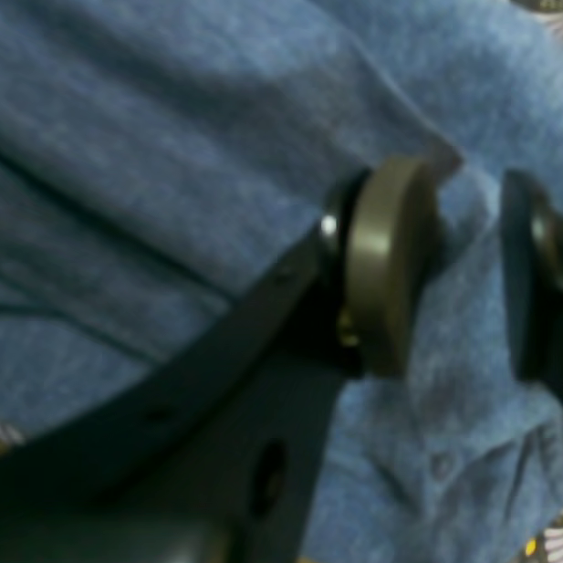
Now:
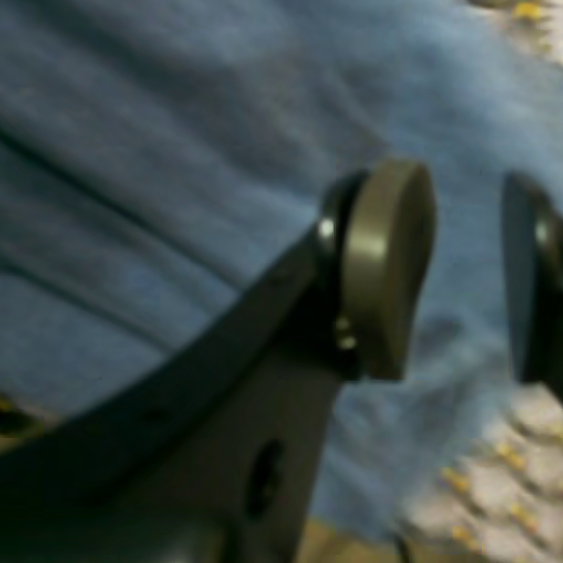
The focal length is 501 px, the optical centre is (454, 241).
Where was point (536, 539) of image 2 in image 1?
out of view
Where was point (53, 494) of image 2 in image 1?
on the gripper
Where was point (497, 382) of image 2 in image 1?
out of view
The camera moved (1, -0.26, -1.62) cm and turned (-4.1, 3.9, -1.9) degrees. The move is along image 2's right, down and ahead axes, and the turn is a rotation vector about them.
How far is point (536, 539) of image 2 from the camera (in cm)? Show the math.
Match in image 1: out of view, so can't triangulate
Estimated depth ≈ 21.9 cm
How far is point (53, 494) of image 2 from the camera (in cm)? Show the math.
Match in image 1: it moves with the camera, so can't triangulate
Estimated depth ≈ 4.5 cm
